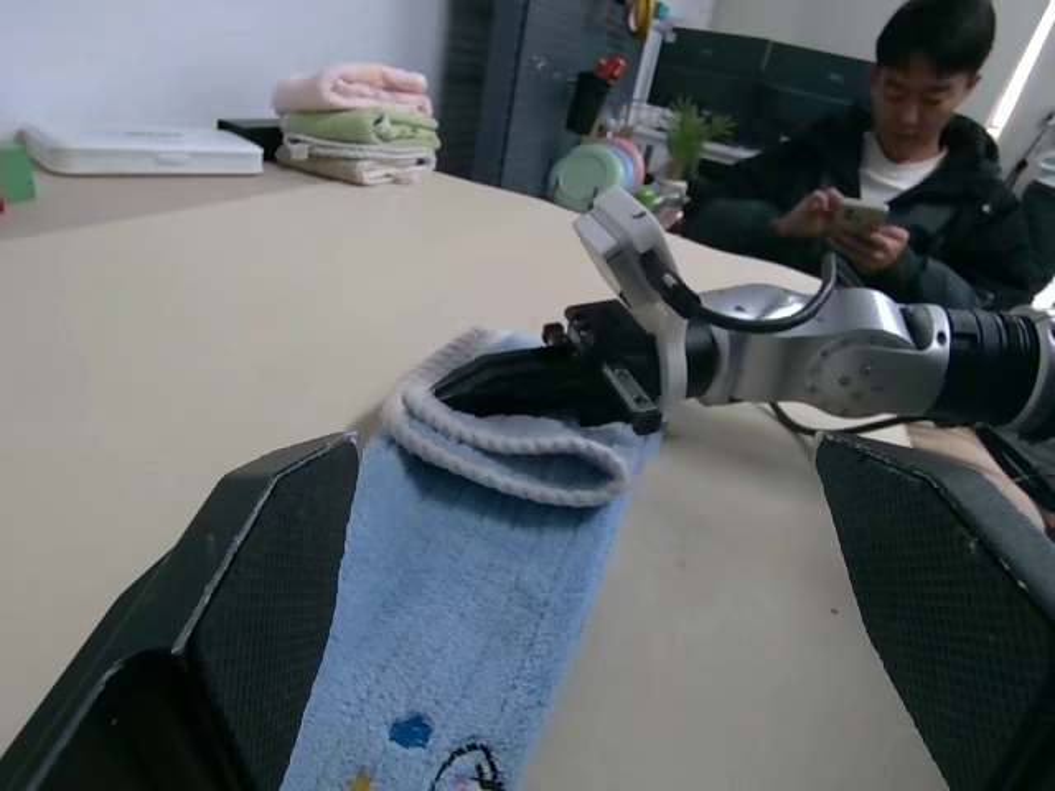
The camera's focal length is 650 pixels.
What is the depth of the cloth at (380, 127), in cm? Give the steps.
Physical span ≈ 17.9 cm
Endpoints: (282, 120), (434, 131)
Span in the image = √((434 − 282)² + (131 − 120)²) = 152 px
Depth = focal length × physical span ÷ span in the image = 650 × 17.9 ÷ 152 = 76.5 cm
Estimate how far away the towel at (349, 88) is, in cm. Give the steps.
Physical span ≈ 17.4 cm
Endpoints: (276, 88), (426, 88)
Span in the image = 426 − 276 = 150 px
Depth = focal length × physical span ÷ span in the image = 650 × 17.4 ÷ 150 = 75.4 cm
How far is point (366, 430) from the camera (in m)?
0.29
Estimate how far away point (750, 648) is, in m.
0.22
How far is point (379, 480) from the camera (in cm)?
24.2
